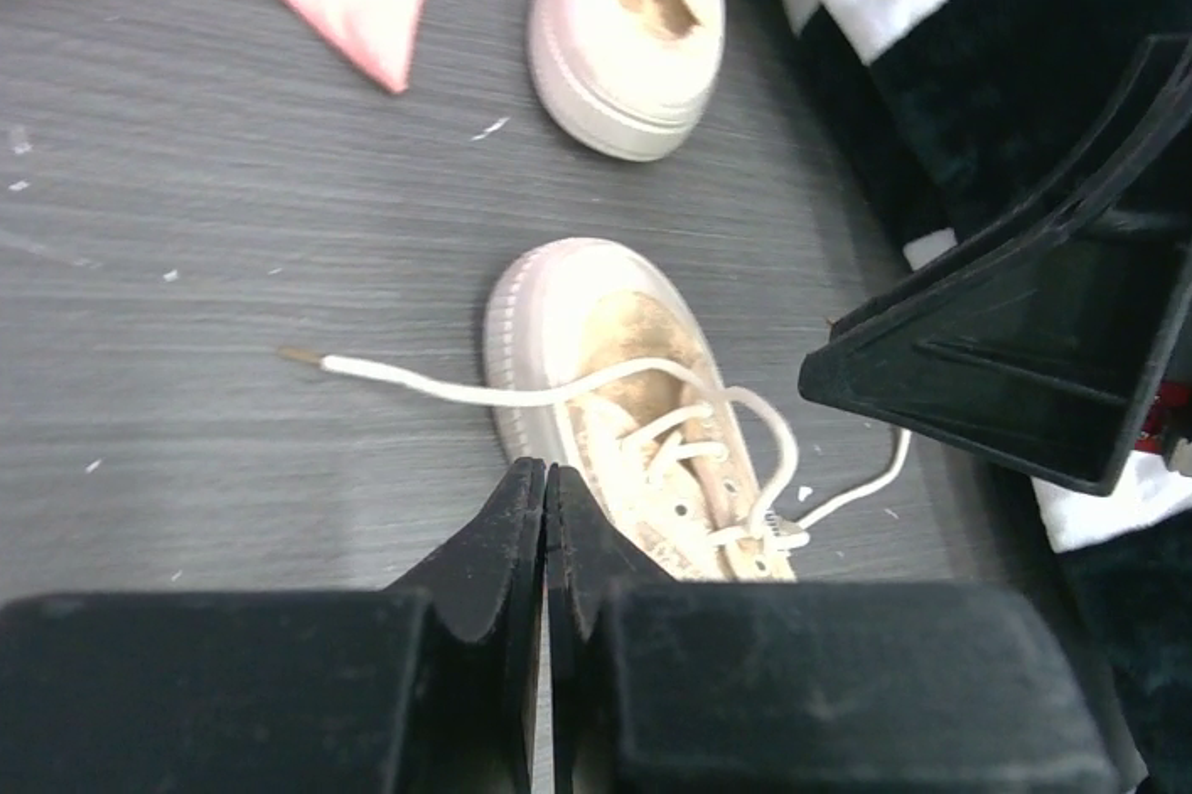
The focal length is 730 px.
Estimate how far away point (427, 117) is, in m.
0.330
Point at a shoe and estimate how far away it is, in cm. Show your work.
Position in the image: (626, 39)
Endpoints: (531, 73), (715, 73)
Apparent size = 715 - 531 = 184 px
Actual size ≈ 9.0 cm
Depth = focal length * actual size / apparent size = 730 * 9.0 / 184 = 35.7 cm
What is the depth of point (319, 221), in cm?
29.5
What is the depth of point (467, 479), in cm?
29.7
